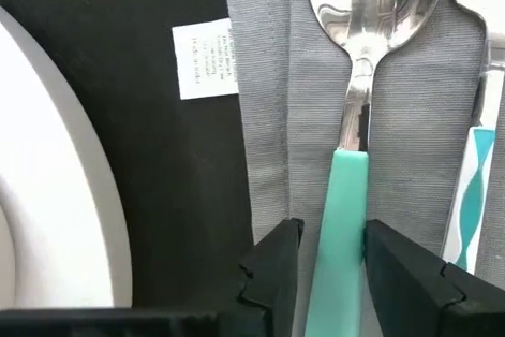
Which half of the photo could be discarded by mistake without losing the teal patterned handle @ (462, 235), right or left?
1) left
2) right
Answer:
1
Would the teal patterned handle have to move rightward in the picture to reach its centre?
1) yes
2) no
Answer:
2
